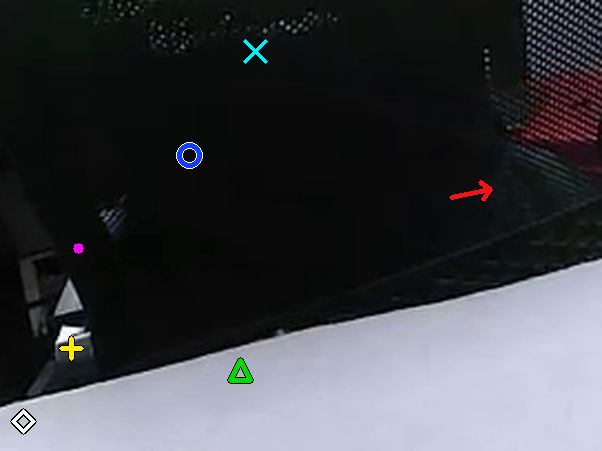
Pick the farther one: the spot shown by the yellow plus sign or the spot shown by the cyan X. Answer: The spot shown by the yellow plus sign.
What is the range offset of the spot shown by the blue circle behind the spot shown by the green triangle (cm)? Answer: 15 cm.
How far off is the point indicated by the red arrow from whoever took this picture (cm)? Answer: 62 cm.
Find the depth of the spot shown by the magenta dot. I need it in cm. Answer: 61 cm.
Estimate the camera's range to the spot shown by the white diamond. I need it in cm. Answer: 41 cm.
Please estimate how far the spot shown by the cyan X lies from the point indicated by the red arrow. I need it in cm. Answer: 18 cm.
